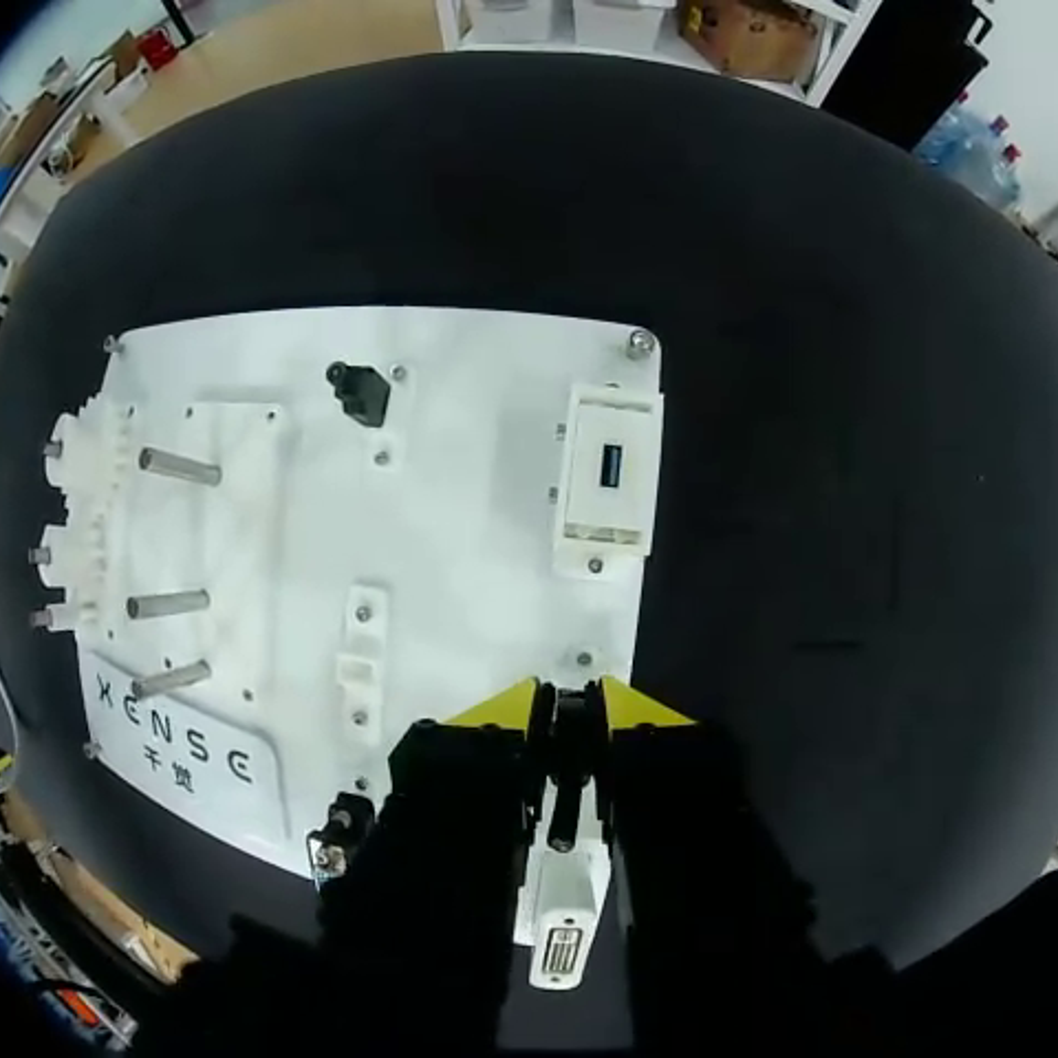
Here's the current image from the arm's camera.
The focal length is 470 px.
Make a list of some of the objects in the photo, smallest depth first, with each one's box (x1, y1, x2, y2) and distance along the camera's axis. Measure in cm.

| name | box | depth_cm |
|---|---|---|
| black plastic part | [326, 361, 390, 428] | 11.9 |
| white rectangular socket | [553, 384, 663, 580] | 13.6 |
| white assembly board | [42, 306, 661, 875] | 14.6 |

